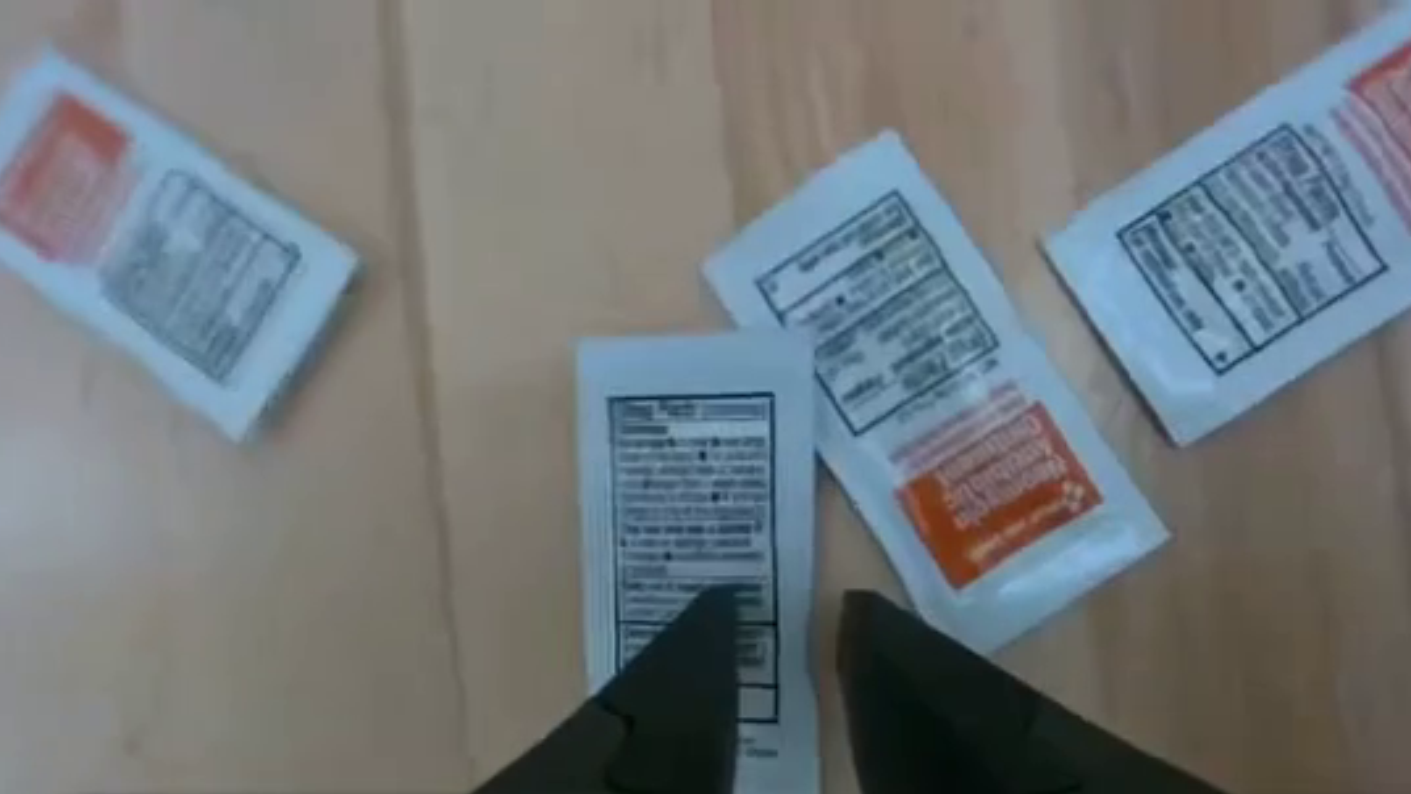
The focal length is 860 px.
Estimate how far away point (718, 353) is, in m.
0.118
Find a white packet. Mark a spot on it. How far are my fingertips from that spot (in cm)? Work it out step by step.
Where the fingertips would meet: pixel (795, 619), depth ≈ 10.9 cm
White packet: pixel (1354, 187), depth ≈ 11.0 cm
Forward = object depth − fingertip depth = 11.0 − 10.9 = 0.1 cm
Right of the fingertips ≈ 7.2 cm
Down from the fingertips ≈ -5.5 cm
Total distance = √(forward² + right² + down²) = √(0.1² + 7.2² + (-5.5)²) = 9.1 cm
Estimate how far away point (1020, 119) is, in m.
0.115
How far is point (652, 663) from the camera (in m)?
0.083
